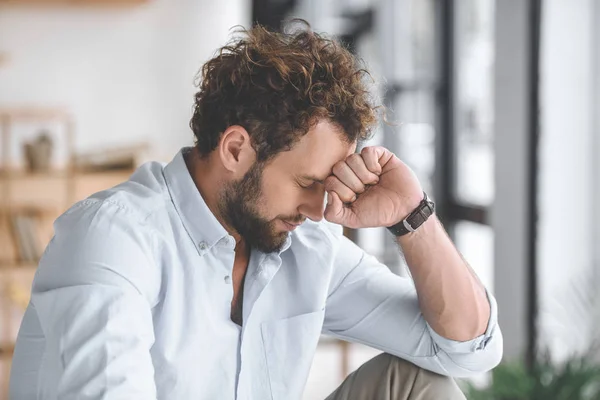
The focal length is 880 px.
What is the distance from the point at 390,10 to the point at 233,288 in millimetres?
3200

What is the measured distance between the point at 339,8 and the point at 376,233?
1363mm

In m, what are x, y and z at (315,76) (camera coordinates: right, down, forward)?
(0.03, -0.22, 1.58)

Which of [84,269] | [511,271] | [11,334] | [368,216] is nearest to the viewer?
[84,269]

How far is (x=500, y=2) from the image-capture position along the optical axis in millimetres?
2854

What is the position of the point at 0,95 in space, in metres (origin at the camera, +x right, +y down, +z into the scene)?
(-1.51, -0.53, 4.46)

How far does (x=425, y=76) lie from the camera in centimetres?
429

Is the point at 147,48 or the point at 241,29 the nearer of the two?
the point at 241,29

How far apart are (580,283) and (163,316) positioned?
1.53 m

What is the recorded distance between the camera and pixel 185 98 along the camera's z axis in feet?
15.4

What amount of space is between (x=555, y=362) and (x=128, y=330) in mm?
1642

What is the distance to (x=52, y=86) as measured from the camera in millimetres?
4520

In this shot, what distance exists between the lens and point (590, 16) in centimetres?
266

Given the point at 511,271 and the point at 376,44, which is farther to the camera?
the point at 376,44

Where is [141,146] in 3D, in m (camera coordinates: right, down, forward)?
(-0.78, -0.26, 4.37)

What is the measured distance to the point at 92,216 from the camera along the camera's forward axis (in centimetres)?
142

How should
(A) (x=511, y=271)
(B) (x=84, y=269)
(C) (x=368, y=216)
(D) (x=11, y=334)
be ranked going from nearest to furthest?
(B) (x=84, y=269) → (C) (x=368, y=216) → (A) (x=511, y=271) → (D) (x=11, y=334)

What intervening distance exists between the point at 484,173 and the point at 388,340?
212 centimetres

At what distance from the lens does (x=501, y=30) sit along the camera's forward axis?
2857mm

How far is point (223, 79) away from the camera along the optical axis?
1.64 meters

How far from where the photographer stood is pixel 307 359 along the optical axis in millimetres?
1754

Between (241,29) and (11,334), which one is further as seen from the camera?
(11,334)

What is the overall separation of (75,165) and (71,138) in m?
0.16
